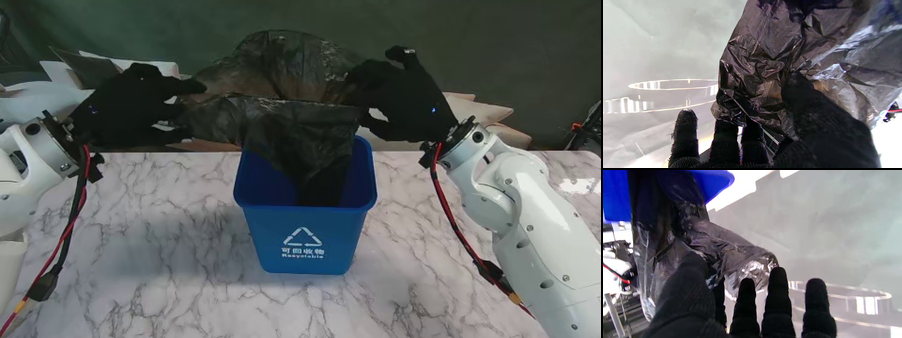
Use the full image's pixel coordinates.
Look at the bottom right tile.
sensor-to-point x=633, y=330 distance - 411.5 cm
sensor-to-point x=785, y=200 distance - 61.2 cm
sensor-to-point x=827, y=203 distance - 52.1 cm
sensor-to-point x=748, y=189 distance - 69.8 cm
sensor-to-point x=888, y=303 distance - 43.3 cm
